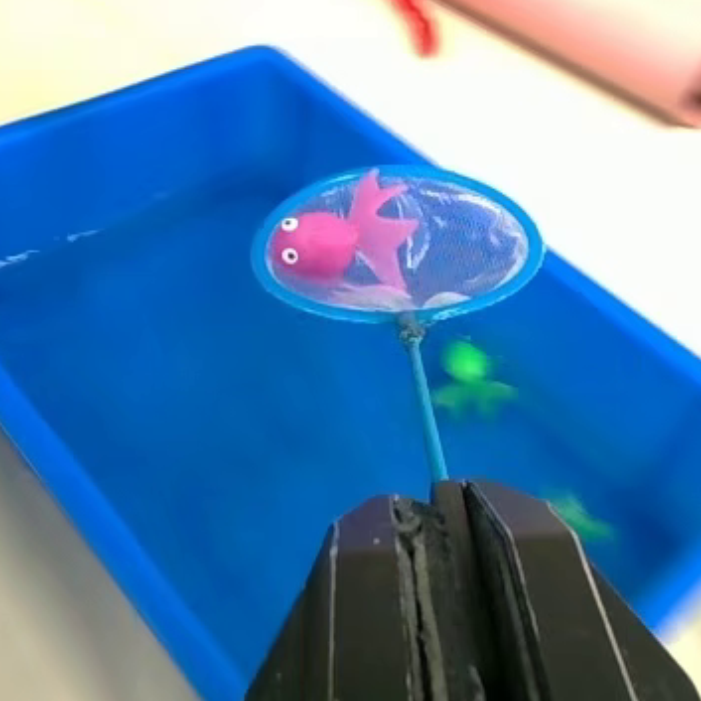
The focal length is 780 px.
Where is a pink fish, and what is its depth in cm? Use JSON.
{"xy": [314, 247], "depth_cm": 20.8}
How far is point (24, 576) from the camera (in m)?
0.265
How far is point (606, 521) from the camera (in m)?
0.280
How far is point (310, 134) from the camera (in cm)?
34.9
